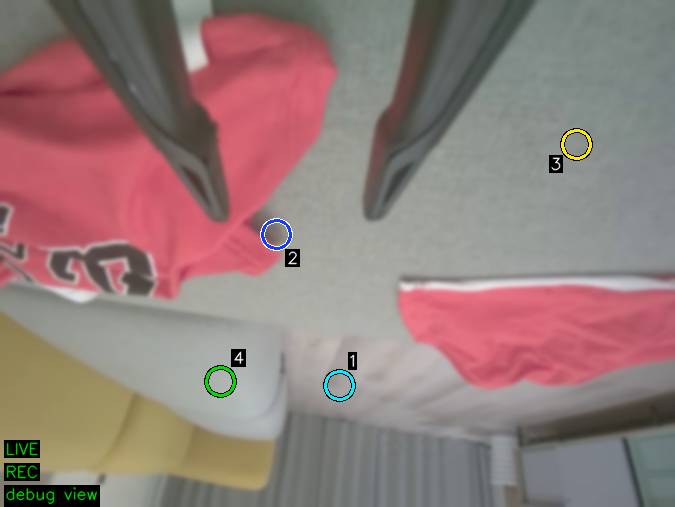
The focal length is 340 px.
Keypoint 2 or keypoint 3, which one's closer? keypoint 3
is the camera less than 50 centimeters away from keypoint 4 no
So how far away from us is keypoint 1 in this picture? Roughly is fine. 224 centimeters
